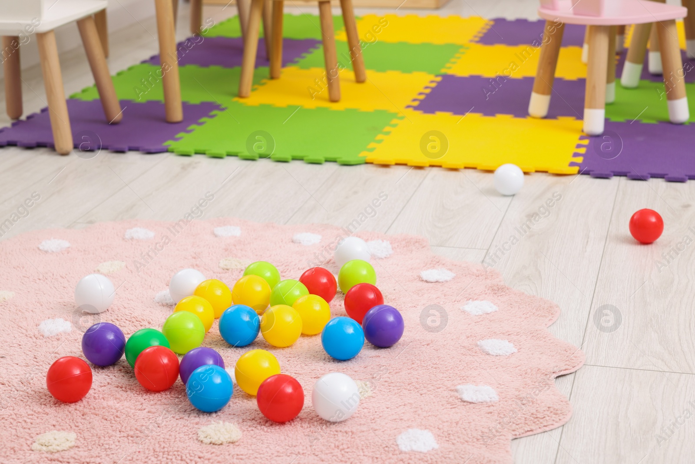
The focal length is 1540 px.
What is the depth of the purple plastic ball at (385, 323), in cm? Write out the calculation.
Edges: (383, 304), (383, 347)
Physical size ≈ 6.4 cm
Size in pixels = 347 − 304 = 43 px
Distance = focal length × physical size / size in pixels = 1540 × 6.4 / 43 = 229.2 cm
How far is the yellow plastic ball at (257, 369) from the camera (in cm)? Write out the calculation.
Edges: (238, 385), (273, 354)
Physical size ≈ 6.6 cm
Size in pixels = √((273 − 238)² + (385 − 354)²) = 47 px
Distance = focal length × physical size / size in pixels = 1540 × 6.6 / 47 = 216.3 cm
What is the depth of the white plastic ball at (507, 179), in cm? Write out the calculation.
Edges: (508, 163), (508, 195)
Physical size ≈ 6.0 cm
Size in pixels = 195 − 163 = 32 px
Distance = focal length × physical size / size in pixels = 1540 × 6.0 / 32 = 288.8 cm
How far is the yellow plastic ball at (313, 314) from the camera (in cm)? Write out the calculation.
Edges: (306, 295), (320, 332)
Physical size ≈ 6.2 cm
Size in pixels = √((320 − 306)² + (332 − 295)²) = 40 px
Distance = focal length × physical size / size in pixels = 1540 × 6.2 / 40 = 238.7 cm
